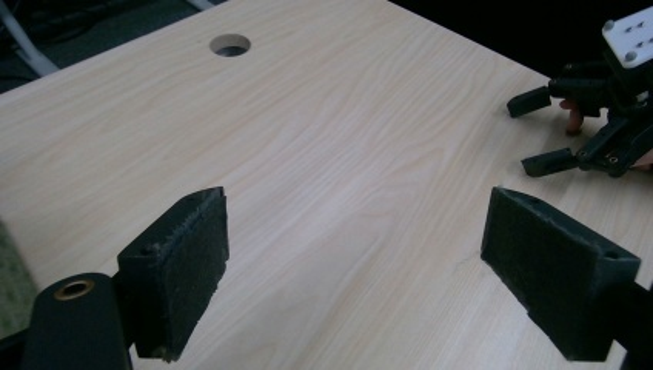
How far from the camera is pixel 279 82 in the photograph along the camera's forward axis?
377 millimetres

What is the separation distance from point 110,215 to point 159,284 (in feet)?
0.817

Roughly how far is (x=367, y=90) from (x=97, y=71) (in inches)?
11.77

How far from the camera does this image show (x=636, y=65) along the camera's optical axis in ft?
0.866

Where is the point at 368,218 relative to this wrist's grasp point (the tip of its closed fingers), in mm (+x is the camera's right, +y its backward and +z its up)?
(26, -172, -21)

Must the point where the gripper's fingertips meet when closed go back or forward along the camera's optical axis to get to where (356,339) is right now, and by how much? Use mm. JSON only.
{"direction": "forward", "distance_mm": 116}

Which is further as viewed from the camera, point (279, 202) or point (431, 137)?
point (431, 137)

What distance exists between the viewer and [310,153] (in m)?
0.322

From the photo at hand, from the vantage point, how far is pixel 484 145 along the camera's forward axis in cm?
34.8

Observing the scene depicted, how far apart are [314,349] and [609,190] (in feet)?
1.059

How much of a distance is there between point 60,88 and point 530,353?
487 mm

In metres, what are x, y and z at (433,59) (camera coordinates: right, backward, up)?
(0.138, -0.429, 0.162)

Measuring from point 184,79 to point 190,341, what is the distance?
0.898 feet

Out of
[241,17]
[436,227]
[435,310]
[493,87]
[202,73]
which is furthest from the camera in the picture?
[241,17]

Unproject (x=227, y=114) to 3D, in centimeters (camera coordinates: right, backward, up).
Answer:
(-10.2, -34.2, 7.2)

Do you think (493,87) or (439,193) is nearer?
(439,193)

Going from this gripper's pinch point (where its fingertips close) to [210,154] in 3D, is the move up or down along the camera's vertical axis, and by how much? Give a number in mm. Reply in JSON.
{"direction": "up", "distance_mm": 36}

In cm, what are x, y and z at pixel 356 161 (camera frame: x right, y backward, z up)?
(2.9, -32.1, 2.3)

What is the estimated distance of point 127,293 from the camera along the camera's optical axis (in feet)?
0.208

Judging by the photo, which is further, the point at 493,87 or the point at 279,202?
the point at 493,87

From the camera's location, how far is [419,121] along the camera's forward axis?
0.361m

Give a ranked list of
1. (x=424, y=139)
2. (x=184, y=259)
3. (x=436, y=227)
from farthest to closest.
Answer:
(x=424, y=139)
(x=436, y=227)
(x=184, y=259)

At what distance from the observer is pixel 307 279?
25.0 centimetres

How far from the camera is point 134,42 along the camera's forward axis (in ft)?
1.311

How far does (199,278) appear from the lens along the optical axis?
0.078 metres

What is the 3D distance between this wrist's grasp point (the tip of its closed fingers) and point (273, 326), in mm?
154

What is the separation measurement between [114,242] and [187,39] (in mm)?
275
